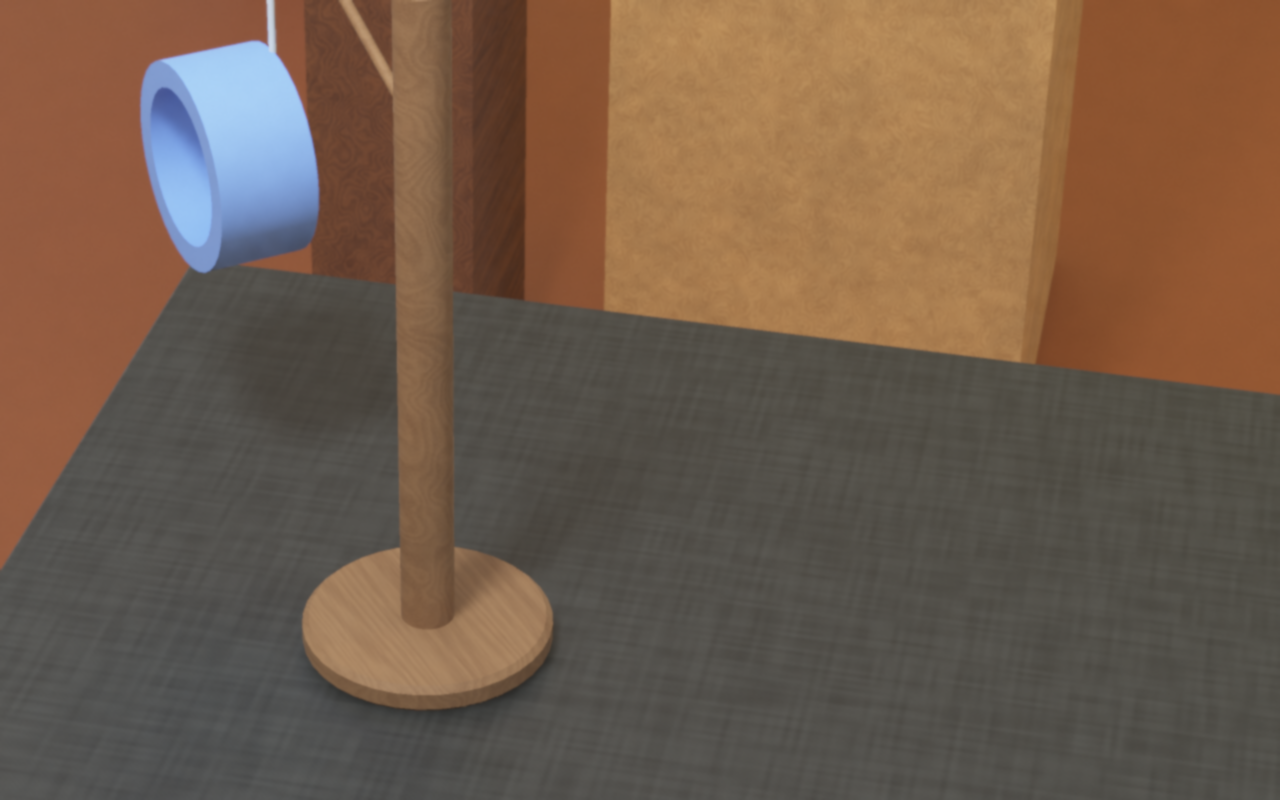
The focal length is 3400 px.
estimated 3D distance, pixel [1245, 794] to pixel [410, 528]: 0.4m.
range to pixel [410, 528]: 1.5m.
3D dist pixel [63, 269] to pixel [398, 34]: 1.8m.
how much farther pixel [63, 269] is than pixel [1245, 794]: 1.7m.
